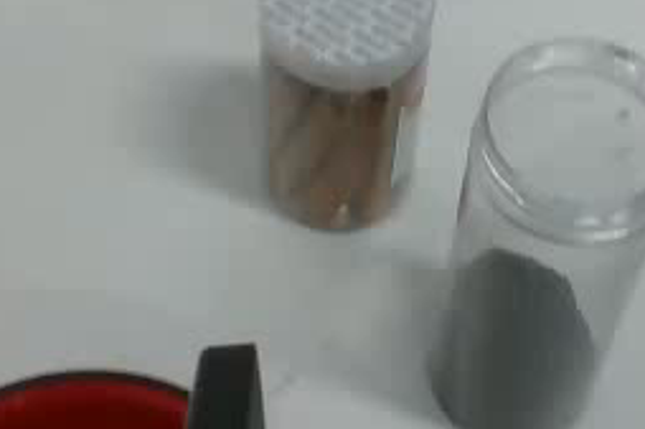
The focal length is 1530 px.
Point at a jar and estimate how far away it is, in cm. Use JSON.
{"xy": [580, 138], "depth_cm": 45.9}
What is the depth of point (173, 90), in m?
0.666
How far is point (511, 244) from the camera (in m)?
0.472
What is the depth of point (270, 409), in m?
0.591
